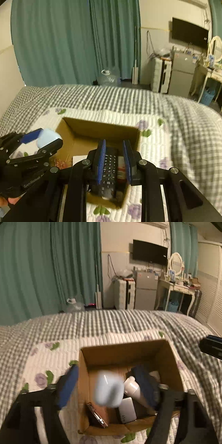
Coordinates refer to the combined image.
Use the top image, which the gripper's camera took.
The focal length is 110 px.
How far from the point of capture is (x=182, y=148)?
9.86 inches

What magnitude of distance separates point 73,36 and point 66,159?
1665 mm

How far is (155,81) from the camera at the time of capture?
61.41 inches

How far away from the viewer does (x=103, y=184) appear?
0.20 m

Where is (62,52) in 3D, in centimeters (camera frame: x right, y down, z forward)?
(-65.1, -79.6, 115.9)

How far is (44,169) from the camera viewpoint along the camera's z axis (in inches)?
3.54

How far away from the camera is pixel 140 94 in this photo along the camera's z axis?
485 mm

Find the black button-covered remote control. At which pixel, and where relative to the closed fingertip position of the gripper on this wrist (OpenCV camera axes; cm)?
(109, 172), offset (-1.0, 11.1, 10.1)

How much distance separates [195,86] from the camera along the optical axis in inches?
60.79

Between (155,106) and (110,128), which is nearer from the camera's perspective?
(110,128)

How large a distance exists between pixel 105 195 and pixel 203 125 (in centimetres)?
37.0

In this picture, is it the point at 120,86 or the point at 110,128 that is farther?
the point at 120,86

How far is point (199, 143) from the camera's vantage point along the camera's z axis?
0.713 ft

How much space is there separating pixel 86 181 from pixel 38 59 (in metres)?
1.30

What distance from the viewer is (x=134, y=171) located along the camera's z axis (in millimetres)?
67

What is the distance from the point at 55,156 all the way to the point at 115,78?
152.7 cm

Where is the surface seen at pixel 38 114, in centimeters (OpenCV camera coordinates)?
(-36.5, 1.2, 43.6)

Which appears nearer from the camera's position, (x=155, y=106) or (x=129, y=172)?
(x=129, y=172)
